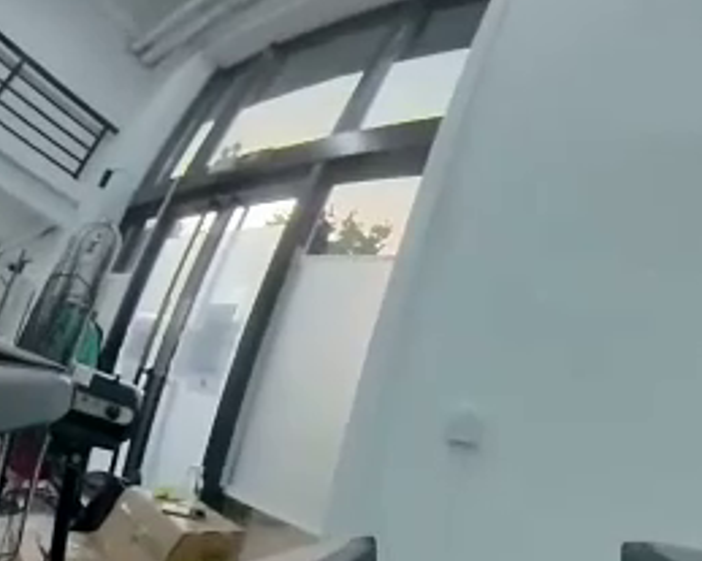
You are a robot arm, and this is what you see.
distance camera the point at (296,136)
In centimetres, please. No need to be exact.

331 cm.

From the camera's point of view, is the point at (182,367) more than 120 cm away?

Yes.

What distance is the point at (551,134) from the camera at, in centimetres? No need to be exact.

147 cm.

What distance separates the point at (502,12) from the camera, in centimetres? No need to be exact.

208 cm.

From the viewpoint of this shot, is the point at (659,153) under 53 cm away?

No.

